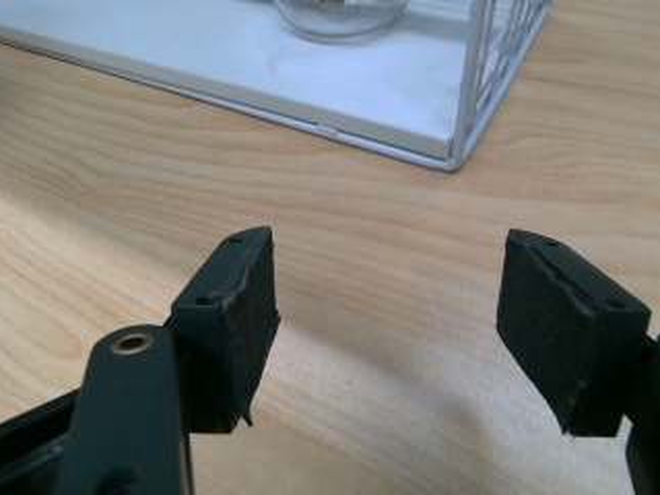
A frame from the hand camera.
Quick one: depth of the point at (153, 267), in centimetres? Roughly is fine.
16 cm
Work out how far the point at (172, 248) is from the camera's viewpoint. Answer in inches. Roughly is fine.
7 in
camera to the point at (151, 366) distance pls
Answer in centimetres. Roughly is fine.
6 cm
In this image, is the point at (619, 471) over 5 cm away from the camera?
yep
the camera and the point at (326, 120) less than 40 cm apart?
yep
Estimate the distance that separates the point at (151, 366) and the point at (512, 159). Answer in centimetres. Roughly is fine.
16 cm
